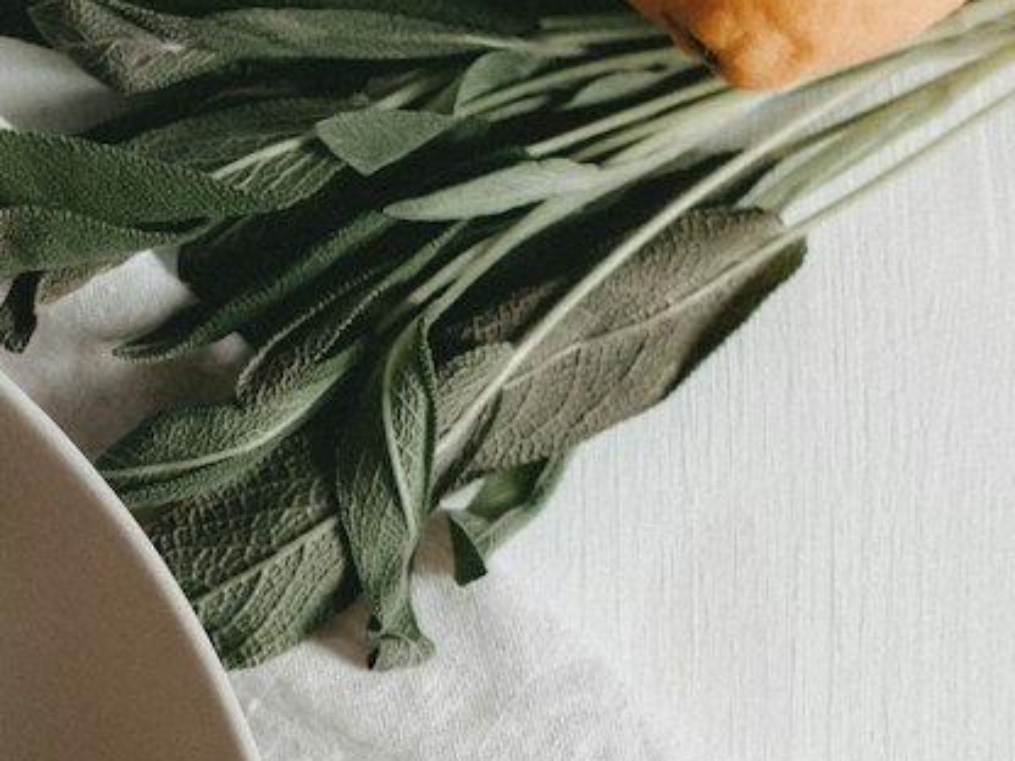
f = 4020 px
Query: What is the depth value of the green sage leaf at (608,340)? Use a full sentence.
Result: In this image, the depth of the green sage leaf at (608,340) is roughly 47.5 cm.
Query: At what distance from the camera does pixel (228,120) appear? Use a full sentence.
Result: The distance from the camera to pixel (228,120) is 46.7 cm.
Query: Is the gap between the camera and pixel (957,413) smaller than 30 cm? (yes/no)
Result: No.
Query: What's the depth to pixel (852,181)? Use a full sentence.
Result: In this image, the depth of pixel (852,181) is roughly 50.0 cm.
